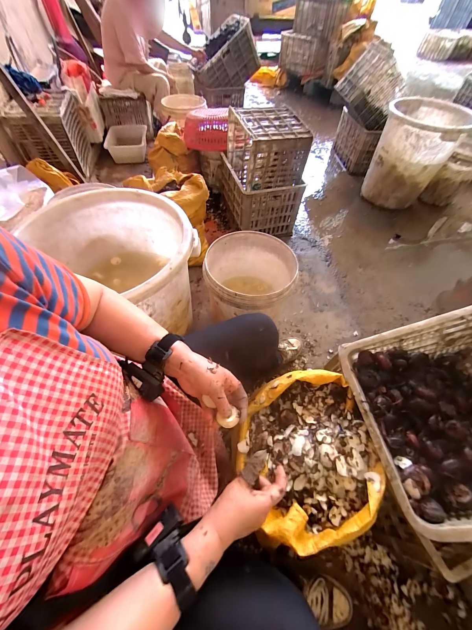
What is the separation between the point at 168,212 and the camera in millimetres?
723

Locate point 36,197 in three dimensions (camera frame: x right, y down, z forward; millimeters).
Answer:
(-794, -466, 946)

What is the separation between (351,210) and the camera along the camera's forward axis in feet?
5.785

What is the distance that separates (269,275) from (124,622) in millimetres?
905

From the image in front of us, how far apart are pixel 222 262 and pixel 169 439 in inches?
25.82

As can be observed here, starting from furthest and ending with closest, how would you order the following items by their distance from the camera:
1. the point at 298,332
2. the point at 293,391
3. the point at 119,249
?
the point at 298,332, the point at 119,249, the point at 293,391

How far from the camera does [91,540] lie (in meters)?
0.267

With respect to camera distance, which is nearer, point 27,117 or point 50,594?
point 50,594

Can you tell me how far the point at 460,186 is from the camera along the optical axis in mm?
1577

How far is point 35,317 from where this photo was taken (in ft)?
0.715

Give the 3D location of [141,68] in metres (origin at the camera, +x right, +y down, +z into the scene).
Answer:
(-0.688, -1.796, 1.736)

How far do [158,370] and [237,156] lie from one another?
1.396 meters

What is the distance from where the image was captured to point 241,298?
0.693 metres

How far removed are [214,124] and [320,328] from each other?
132.3 cm

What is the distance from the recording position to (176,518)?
0.344m

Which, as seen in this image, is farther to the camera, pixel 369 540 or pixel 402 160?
pixel 402 160

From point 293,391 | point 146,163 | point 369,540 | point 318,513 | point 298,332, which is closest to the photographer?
point 318,513

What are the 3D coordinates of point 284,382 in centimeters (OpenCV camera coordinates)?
(11.0, 15.3, 53.9)

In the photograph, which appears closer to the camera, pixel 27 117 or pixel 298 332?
pixel 298 332

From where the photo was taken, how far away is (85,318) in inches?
12.42

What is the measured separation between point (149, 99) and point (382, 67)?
1.768 m

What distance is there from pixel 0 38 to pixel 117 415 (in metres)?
2.512

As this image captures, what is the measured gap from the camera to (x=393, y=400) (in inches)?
20.39
